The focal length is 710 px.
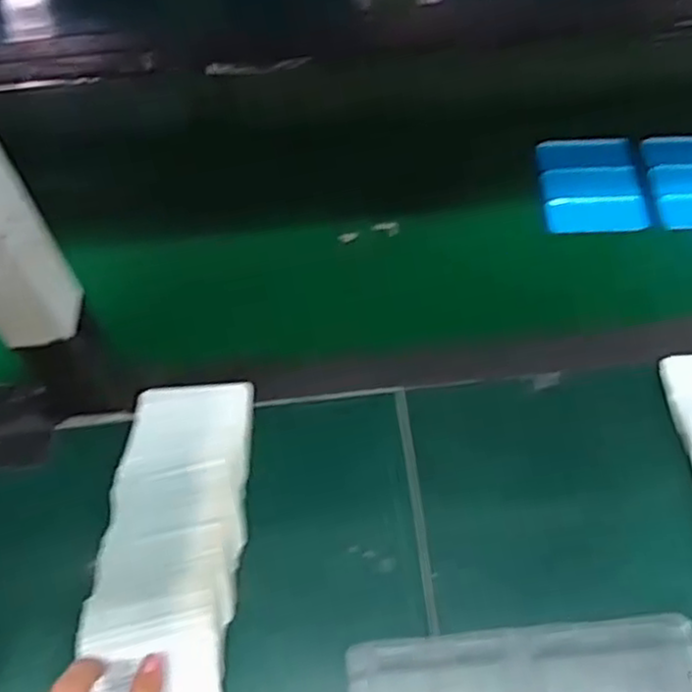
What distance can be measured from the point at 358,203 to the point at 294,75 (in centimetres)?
16.2

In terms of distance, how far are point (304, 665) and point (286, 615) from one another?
33 mm

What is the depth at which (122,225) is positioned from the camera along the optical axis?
81.2 cm

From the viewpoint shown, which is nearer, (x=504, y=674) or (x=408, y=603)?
(x=504, y=674)

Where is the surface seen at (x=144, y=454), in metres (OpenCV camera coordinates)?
(-0.140, 0.077, 0.504)

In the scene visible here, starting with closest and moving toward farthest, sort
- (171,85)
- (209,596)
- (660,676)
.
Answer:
(660,676) < (209,596) < (171,85)

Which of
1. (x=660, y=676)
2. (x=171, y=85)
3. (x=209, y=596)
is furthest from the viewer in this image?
(x=171, y=85)

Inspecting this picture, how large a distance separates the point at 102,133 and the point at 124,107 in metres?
0.037

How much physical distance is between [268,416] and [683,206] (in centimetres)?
41.1

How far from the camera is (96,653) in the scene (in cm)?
43.1

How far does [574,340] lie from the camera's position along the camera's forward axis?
1.974 ft

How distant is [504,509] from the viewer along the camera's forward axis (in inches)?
18.66

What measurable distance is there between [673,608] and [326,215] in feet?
1.987

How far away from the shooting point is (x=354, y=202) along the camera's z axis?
886 mm

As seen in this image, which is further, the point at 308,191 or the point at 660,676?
the point at 308,191

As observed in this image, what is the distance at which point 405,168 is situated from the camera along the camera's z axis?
2.879 ft

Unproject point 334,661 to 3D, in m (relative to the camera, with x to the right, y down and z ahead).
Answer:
(-0.007, 0.196, 0.435)

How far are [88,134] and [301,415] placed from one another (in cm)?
45.0

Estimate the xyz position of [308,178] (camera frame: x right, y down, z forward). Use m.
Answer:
(-0.044, -0.202, 0.878)

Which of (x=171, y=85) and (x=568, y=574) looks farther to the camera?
(x=171, y=85)

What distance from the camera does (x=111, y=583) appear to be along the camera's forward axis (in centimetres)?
45.1

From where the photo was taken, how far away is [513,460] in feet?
1.594

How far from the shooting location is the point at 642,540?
0.450 m
